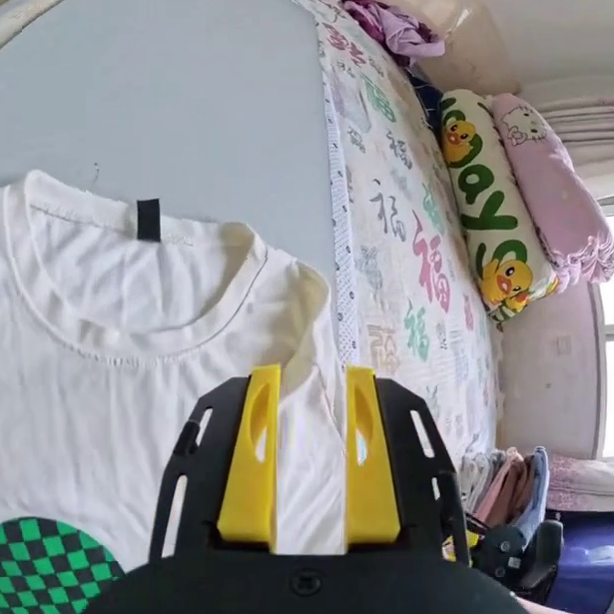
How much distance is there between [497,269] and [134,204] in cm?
104.6

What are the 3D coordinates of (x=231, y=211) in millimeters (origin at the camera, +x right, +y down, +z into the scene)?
(-70, -91, 253)

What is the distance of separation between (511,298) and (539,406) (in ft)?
2.27

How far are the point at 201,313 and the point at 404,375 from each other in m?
0.34

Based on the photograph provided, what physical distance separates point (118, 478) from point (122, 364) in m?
0.08

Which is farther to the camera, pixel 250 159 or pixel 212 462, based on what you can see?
pixel 250 159

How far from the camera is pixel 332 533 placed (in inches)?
9.66

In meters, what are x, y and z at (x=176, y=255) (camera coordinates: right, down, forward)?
(-0.101, -0.043, 0.206)

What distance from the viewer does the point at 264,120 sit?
31.5cm

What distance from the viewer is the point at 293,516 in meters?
0.22

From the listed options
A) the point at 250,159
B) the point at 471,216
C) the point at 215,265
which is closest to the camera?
the point at 215,265

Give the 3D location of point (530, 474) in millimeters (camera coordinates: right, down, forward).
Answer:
(611, 417, 510)

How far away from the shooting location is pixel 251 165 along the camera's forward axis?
28.3cm

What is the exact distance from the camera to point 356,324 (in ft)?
1.19

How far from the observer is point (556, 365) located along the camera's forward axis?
1.06m

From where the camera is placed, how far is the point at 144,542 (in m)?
0.13

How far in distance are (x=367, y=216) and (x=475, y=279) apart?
0.78m

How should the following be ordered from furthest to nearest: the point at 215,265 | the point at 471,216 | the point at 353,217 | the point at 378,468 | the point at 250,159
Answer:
the point at 471,216 → the point at 353,217 → the point at 250,159 → the point at 215,265 → the point at 378,468

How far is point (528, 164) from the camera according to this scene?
0.78m

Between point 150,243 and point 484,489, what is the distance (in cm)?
89.0

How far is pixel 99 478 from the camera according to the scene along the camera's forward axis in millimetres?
128

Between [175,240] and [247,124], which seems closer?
[175,240]

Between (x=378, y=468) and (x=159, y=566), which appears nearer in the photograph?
(x=159, y=566)
